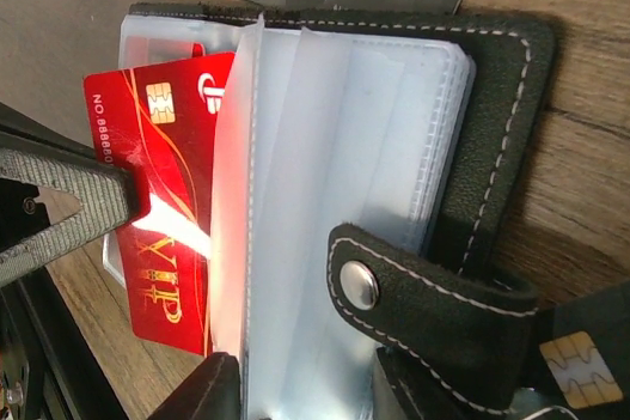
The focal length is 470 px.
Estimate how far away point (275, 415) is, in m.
0.121
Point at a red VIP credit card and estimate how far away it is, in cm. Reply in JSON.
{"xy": [151, 113], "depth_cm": 13.4}
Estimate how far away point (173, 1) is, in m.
0.159
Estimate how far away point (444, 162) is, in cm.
8.4
